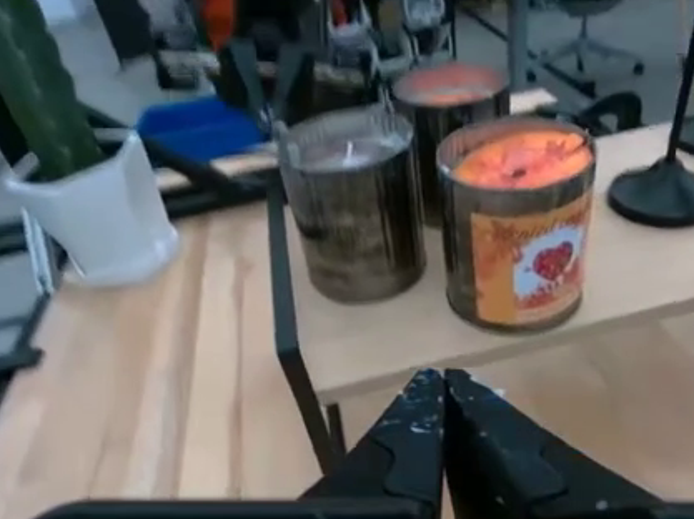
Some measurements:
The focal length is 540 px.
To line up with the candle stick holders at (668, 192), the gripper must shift right.
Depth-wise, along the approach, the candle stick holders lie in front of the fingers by 0.25 m.
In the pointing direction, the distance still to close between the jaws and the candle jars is 0.15 m.
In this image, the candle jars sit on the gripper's right.
